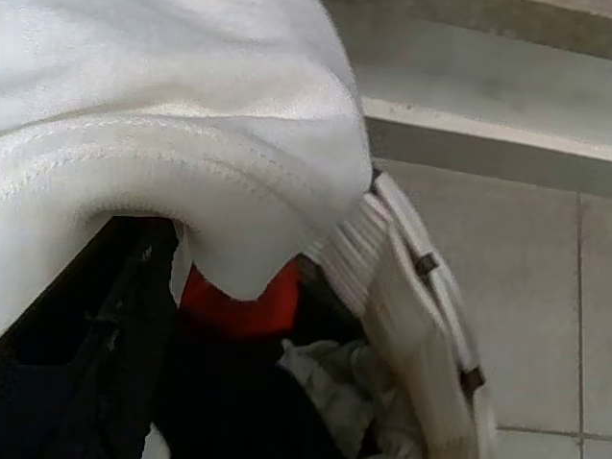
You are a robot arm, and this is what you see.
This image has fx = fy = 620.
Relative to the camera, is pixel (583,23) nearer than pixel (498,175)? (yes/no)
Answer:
yes
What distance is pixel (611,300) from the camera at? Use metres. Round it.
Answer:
Depth: 0.56 meters.
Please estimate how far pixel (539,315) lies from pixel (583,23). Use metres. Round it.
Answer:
It's about 0.30 meters.
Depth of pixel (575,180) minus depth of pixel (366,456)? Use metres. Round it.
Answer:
Close to 0.30 meters.
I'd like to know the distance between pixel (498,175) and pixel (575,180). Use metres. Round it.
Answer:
It comes to 0.07 meters.
